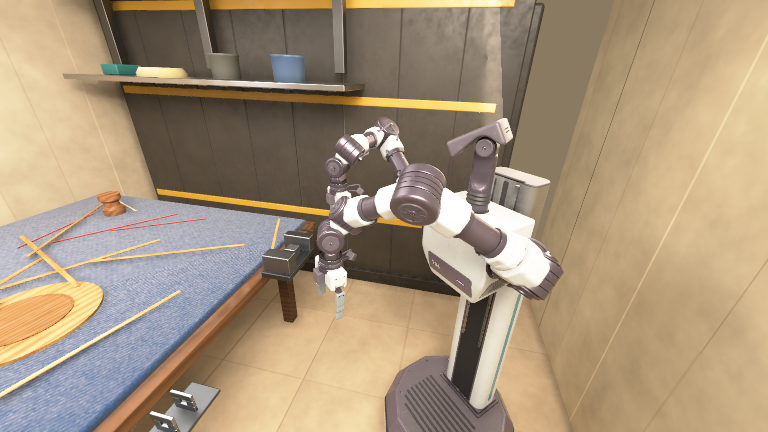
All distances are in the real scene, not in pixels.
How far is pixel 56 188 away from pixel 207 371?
60.98 inches

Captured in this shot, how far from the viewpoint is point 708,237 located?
0.814m

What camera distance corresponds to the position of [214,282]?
118.7 centimetres

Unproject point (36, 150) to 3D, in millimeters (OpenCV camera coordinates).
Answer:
(-2091, -394, 1756)

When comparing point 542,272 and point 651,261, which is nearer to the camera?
point 542,272

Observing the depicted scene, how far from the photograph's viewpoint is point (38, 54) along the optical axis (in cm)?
171.5

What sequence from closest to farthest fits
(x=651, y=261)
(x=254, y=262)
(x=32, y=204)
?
(x=651, y=261), (x=254, y=262), (x=32, y=204)

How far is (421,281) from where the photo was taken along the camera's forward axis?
223.2cm

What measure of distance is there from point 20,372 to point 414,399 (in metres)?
1.276

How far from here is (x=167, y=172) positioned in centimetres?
237.6

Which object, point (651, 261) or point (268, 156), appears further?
point (268, 156)

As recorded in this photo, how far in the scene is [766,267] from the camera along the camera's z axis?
664 millimetres

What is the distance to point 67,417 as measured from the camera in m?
0.716

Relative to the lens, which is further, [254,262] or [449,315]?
[449,315]

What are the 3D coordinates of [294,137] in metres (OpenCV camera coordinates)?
(-0.615, -0.540, 2.006)

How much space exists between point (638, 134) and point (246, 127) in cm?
219.5

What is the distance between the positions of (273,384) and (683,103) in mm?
2106

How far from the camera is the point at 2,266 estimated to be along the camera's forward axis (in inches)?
48.71

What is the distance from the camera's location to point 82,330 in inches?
37.48

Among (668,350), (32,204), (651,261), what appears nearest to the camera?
(668,350)

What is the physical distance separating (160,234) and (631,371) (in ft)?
7.052

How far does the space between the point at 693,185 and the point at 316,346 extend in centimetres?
184.5

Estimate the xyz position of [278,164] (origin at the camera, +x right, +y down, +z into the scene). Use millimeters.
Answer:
(-767, -374, 2122)
